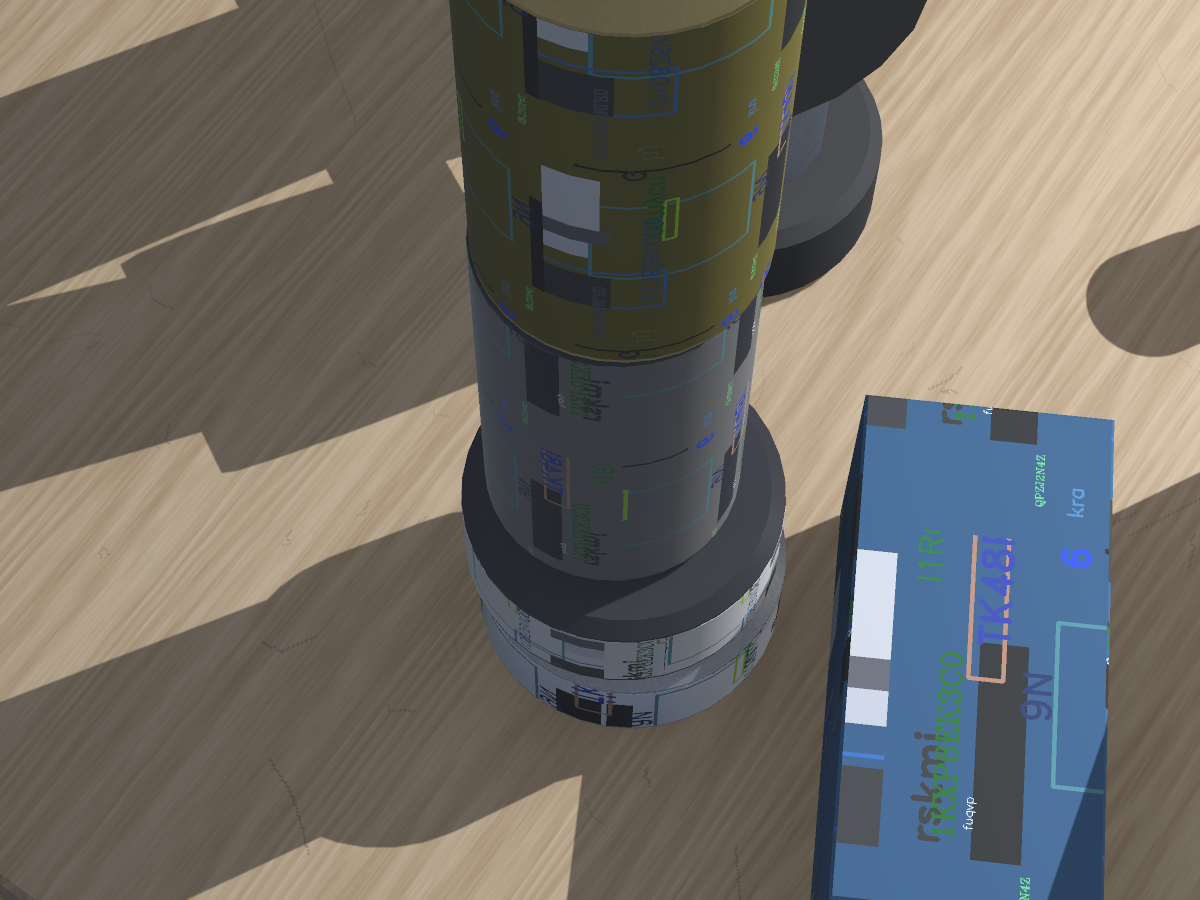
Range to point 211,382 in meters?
0.738 meters.
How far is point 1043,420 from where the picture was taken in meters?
0.649 meters.
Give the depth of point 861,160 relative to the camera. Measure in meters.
0.732 meters.
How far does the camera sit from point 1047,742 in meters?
0.609 meters.
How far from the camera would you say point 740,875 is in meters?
0.670 meters.
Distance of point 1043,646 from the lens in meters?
0.620 meters.
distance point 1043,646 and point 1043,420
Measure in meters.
0.064 meters.
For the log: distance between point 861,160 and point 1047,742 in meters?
0.203 meters.
